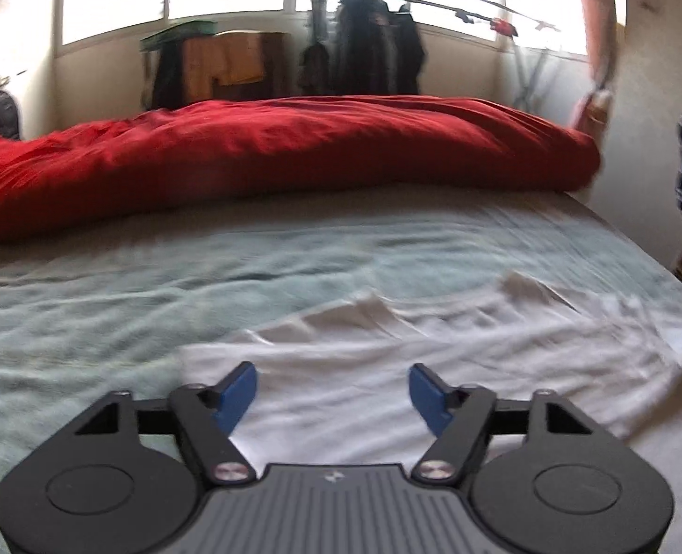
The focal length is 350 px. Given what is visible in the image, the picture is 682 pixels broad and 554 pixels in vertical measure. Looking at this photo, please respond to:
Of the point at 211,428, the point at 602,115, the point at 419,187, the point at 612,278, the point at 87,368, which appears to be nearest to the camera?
the point at 211,428

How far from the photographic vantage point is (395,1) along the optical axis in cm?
164.2

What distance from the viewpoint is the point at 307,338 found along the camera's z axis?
249mm

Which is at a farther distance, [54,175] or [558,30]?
[558,30]

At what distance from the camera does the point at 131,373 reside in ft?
0.705

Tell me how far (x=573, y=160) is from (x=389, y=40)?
88.6 cm

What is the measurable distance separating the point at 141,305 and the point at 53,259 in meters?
0.209

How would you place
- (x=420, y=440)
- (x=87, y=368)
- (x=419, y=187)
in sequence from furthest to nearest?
(x=419, y=187) → (x=87, y=368) → (x=420, y=440)

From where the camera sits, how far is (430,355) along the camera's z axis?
23.8 cm

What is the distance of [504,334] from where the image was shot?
0.254 metres

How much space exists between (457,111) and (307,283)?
54.7 cm

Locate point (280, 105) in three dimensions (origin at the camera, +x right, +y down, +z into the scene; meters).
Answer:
(-0.141, -0.404, 0.740)

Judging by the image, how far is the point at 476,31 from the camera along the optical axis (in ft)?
6.237

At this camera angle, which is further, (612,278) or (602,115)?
(602,115)

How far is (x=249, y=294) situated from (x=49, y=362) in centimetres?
19.5

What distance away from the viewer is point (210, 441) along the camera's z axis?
6.8 centimetres

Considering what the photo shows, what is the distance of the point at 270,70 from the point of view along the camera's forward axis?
1.390 m

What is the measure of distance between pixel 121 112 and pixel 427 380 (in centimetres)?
234.8

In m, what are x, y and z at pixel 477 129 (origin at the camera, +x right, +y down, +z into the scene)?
(0.260, -0.281, 0.583)

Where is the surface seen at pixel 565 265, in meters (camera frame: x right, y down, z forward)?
(0.292, -0.016, 0.383)

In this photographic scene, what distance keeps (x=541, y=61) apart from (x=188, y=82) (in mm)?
2059

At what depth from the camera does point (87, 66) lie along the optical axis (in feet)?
4.801

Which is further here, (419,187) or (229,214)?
(419,187)
